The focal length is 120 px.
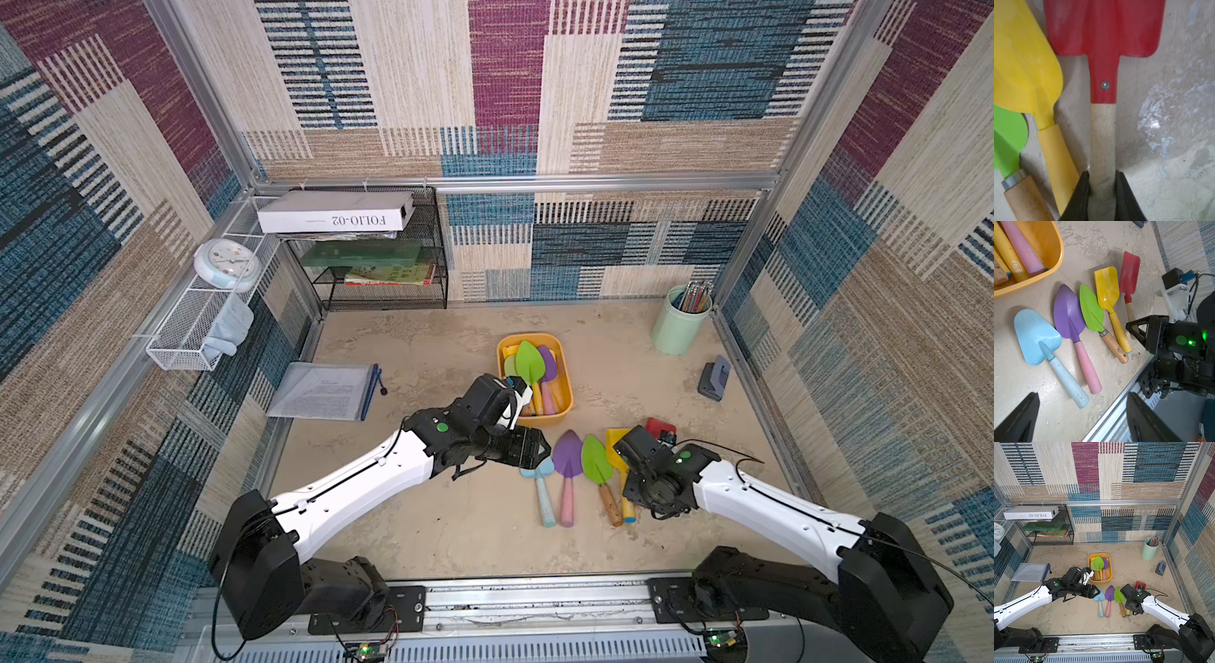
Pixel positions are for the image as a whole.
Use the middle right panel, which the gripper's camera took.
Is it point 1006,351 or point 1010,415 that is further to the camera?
point 1006,351

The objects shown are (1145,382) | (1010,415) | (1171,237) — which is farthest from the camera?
(1171,237)

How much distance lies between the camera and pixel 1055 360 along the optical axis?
21.4 centimetres

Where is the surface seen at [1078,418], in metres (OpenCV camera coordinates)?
(-0.056, 0.169, 0.256)

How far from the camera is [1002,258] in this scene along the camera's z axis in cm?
16.5

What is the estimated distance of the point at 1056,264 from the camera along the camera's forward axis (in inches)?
6.86

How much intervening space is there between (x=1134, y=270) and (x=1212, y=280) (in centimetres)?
34.1

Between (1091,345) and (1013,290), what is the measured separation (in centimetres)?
18.4

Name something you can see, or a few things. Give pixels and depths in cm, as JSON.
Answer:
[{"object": "storage box", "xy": [1060, 257], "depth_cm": 17.9}]

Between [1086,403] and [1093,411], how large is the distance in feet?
0.228

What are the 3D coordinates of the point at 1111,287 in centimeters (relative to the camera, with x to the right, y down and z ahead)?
(1.5, -10.3, 31.2)

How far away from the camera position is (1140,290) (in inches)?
16.30

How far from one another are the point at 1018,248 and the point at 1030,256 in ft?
0.070

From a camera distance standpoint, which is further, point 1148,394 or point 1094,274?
point 1148,394

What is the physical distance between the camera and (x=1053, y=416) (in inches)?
8.75

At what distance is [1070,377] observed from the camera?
22.4cm

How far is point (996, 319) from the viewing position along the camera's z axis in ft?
0.557

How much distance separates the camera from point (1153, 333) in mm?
262
